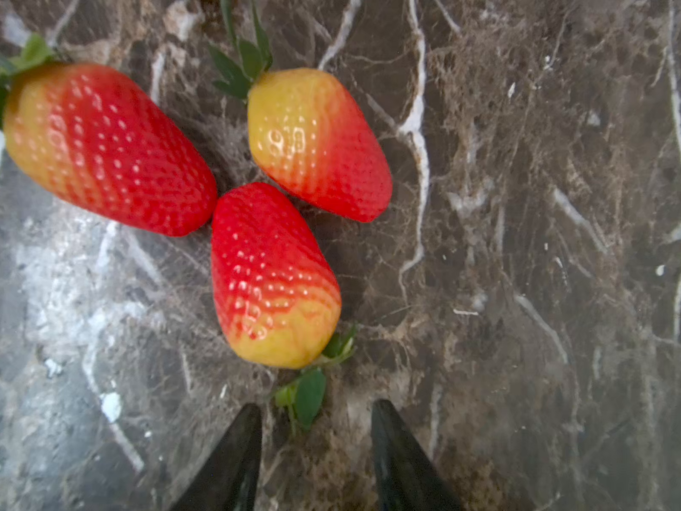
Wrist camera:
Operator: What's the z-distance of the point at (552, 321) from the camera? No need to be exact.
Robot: 149 mm.
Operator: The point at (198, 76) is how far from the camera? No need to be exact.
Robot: 108 mm.
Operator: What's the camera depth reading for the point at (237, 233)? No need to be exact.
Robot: 88 mm.
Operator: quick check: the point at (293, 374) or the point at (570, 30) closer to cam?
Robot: The point at (293, 374).
